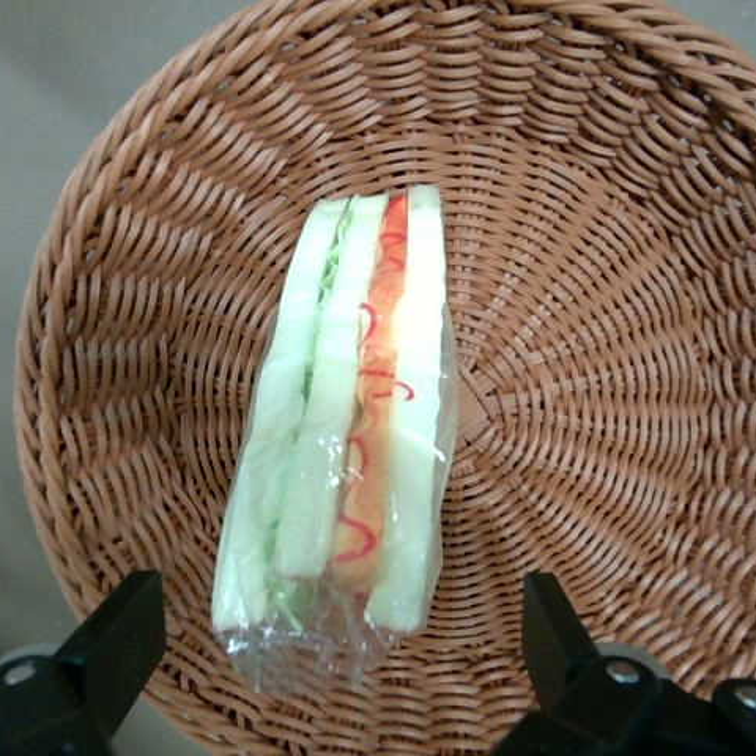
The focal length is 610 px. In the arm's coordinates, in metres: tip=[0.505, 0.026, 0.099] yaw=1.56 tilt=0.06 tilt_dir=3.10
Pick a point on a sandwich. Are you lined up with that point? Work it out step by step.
Sandwich: pixel (350, 427)
Going straight down, the gripper lands at: (348, 581)
Offset right in the picture ≈ 0.002 m
Offset up in the picture ≈ 0.042 m
Picture right, in the arm's axes = (cos(yaw), sin(yaw)) = (cos(1.56), sin(1.56)) = (0.011, 1.000)
Picture up, in the arm's axes = (-sin(yaw), cos(yaw)) = (-1.000, 0.011)
Move = offset right * picture right + offset up * picture up = 0.002 * (0.011, 1.000) + 0.042 * (-1.000, 0.011) = (-0.042, 0.002) m
Target = tip + move = (0.505, 0.026) + (-0.042, 0.002) = (0.463, 0.028) m
Distance to move = sqrt((-0.042)^2 + 0.002^2) = 0.042 m
Lined up (within 0.02 m)? 0.042 >= 0.02, so no
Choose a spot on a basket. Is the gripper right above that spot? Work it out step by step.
Basket: pixel (673, 363)
Going straight down, the gripper lands at: (348, 581)
Offset right in the picture ≈ 0.123 m
Offset up in the picture ≈ 0.052 m
Picture right, in the arm's axes = (cos(yaw), sin(yaw)) = (cos(1.56), sin(1.56)) = (0.011, 1.000)
Picture up, in the arm's axes = (-sin(yaw), cos(yaw)) = (-1.000, 0.011)
Move = offset right * picture right + offset up * picture up = 0.123 * (0.011, 1.000) + 0.052 * (-1.000, 0.011) = (-0.051, 0.124) m
Target = tip + move = (0.505, 0.026) + (-0.051, 0.124) = (0.454, 0.150) m
Distance to move = sqrt((-0.051)^2 + 0.124^2) = 0.134 m
Lined up (within 0.02 m)? 0.134 >= 0.02, so no
